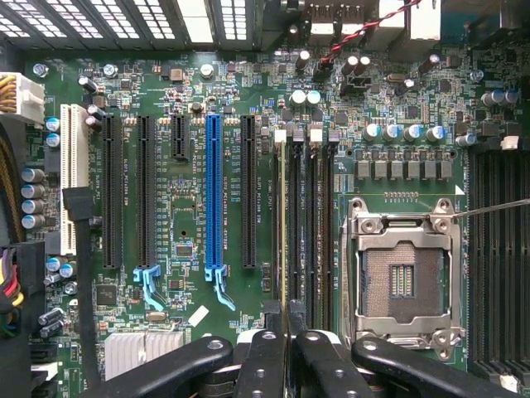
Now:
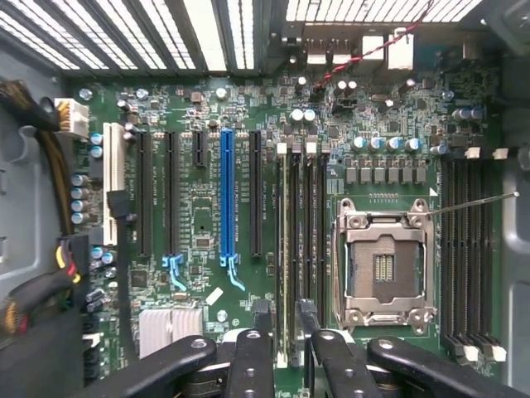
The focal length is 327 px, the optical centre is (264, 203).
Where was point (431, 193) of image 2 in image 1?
[457, 192]
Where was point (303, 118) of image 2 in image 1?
[306, 100]
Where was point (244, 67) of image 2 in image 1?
[234, 37]
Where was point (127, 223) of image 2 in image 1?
[91, 228]
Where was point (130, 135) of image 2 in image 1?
[94, 120]
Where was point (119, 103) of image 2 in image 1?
[81, 80]
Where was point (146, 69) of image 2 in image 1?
[113, 38]
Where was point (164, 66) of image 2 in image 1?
[136, 35]
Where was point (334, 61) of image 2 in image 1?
[344, 31]
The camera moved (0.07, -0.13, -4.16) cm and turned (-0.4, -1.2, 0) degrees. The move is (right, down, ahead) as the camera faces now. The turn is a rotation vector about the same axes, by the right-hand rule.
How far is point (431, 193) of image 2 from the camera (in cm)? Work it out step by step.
In image 1: (457, 192)
Lens distortion: small
Corrected for the turn = (457, 192) rotated by (0.4, 1.2, 0) degrees = (466, 190)
Parallax in x = 466 - 431 = 35 px
Pixels from centre = 466 - 264 = 202 px
Depth = (focal length · move right - pixels from centre · move ahead) / parallax = (327 · 0.07 - 202 · (-4.16)) / 35 = (22.89 - (-840.32)) / 35 = 863.21 / 35 = 24.7 cm
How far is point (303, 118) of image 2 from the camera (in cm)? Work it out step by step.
In image 1: (306, 100)
Lens distortion: small
Corrected for the turn = (306, 100) rotated by (0.4, 1.2, 0) degrees = (313, 97)
Parallax in y = 97 - 118 = -21 px
Pixels from centre = 97 - 203 = -106 px
Depth = (focal length · move down - pixels from centre · move ahead) / parallax = (327 · (-0.13) - (-106) · (-4.16)) / (-21) = (-42.51 - 440.96) / (-21) = -483.47 / (-21) = 23.0 cm
